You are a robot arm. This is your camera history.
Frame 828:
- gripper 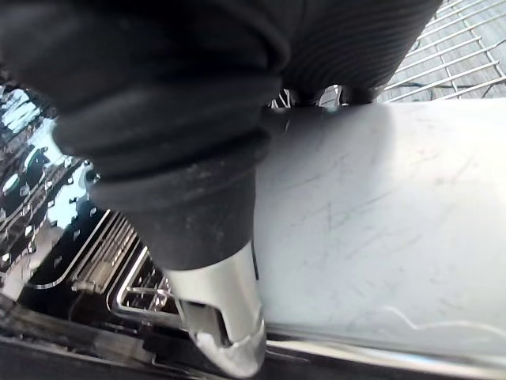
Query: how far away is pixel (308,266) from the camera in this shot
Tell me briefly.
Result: Somewhere near 8 cm.
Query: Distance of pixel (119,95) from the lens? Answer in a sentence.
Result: Pixel (119,95) sits about 4 cm away.
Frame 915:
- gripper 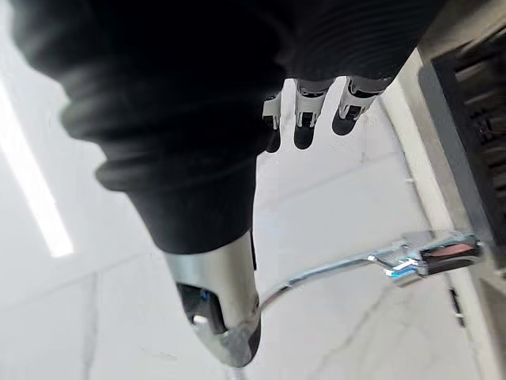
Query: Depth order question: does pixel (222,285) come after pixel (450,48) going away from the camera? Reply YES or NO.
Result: NO
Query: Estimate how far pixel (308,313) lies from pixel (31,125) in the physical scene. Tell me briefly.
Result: Approximately 63 cm.
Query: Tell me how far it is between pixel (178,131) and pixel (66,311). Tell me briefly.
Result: Approximately 57 cm.
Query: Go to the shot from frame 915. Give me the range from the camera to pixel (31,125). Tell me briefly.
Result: 44 cm from the camera.
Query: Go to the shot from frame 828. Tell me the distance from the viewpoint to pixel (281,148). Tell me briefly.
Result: Around 10 cm.
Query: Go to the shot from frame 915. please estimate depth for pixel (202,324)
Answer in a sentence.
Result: The depth is 7 cm.
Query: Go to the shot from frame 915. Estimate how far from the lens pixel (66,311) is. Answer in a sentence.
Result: It's about 45 cm away.
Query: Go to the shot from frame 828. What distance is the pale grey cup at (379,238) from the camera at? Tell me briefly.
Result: 8 cm from the camera.
